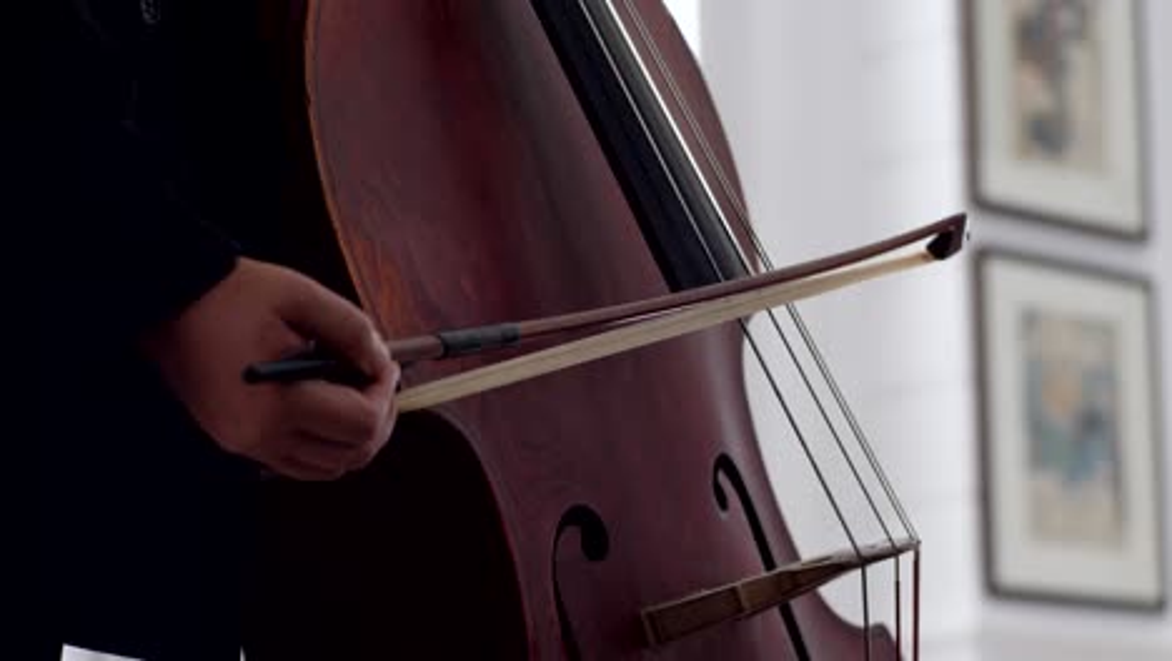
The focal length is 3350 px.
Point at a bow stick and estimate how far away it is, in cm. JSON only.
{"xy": [624, 319], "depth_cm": 243.3}
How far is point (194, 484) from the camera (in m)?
2.412
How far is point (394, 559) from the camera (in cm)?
253.9
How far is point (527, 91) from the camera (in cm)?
271.6
